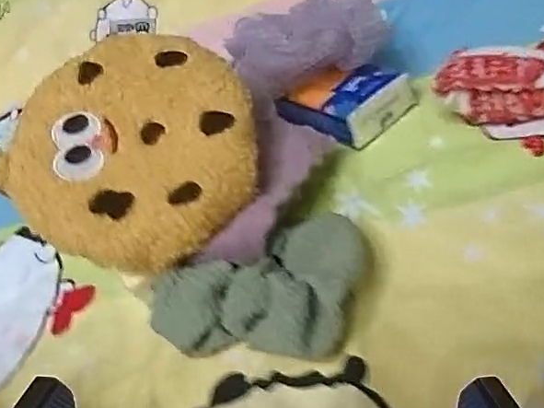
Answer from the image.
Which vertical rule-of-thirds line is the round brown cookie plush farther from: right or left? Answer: right
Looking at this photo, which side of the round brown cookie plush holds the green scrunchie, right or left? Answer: right
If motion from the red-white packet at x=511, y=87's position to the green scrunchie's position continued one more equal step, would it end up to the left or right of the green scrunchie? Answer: left
